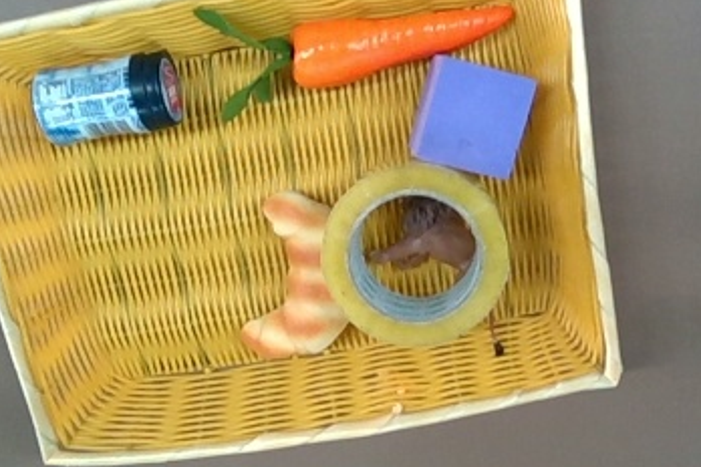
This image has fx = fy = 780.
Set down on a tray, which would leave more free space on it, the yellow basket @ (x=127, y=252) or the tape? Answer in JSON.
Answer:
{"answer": "the tape"}
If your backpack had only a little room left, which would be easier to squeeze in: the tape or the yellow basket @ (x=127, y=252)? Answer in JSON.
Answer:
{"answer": "the tape"}
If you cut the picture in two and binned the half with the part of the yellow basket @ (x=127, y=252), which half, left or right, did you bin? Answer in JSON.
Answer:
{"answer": "left"}
